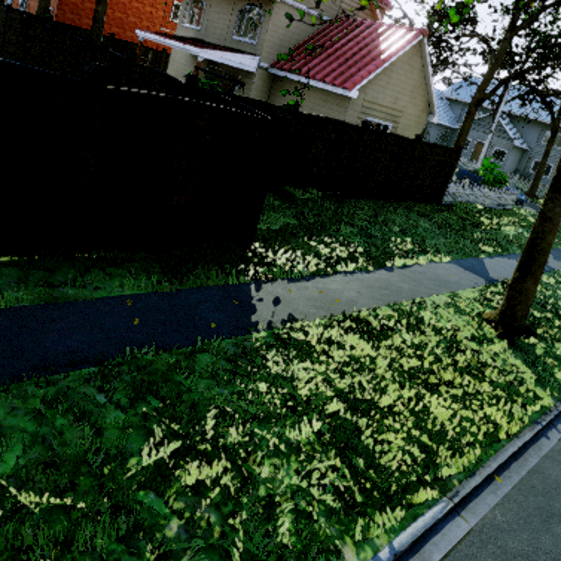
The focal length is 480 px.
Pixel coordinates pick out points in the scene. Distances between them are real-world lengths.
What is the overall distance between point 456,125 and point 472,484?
49.7m

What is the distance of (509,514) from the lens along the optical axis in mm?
4998

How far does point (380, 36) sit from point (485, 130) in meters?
31.6

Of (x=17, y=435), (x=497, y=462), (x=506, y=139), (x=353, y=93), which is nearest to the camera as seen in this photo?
(x=17, y=435)

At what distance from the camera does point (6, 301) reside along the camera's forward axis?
217 inches

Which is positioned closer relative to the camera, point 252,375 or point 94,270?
point 252,375

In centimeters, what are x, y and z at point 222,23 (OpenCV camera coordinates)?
(-290, -1291, 2224)

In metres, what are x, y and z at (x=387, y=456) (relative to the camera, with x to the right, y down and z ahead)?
(1.07, 1.68, 4.97)

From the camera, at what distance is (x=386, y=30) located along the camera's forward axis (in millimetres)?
19715

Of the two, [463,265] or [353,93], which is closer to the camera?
[463,265]

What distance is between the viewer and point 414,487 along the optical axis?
484 cm

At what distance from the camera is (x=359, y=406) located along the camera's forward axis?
18.7 feet

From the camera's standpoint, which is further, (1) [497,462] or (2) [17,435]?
(1) [497,462]

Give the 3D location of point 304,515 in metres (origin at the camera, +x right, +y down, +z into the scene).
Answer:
(0.21, 1.89, 4.27)

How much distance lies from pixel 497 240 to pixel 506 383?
10310 mm

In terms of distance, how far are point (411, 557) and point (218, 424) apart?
1.97 m

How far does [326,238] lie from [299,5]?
1543 centimetres

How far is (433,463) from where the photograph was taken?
17.4ft

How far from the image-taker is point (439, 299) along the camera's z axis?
30.8ft

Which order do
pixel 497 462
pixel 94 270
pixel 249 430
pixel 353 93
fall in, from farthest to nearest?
pixel 353 93 > pixel 94 270 > pixel 497 462 > pixel 249 430

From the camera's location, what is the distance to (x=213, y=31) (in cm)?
2282

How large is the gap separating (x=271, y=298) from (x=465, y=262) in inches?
282

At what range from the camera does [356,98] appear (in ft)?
60.8
